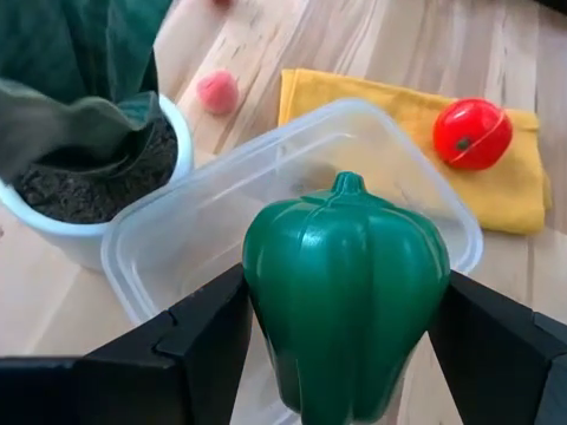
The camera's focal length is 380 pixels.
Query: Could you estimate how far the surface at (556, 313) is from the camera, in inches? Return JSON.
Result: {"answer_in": 11}
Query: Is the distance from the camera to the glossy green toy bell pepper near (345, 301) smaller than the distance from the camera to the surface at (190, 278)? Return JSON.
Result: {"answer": true}
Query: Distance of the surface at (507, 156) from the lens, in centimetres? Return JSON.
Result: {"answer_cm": 33}
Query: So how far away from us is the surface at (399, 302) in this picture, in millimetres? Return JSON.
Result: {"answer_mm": 74}
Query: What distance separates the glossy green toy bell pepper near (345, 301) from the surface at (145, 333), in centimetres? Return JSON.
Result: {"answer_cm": 4}
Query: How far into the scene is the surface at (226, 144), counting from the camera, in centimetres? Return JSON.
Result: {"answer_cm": 30}
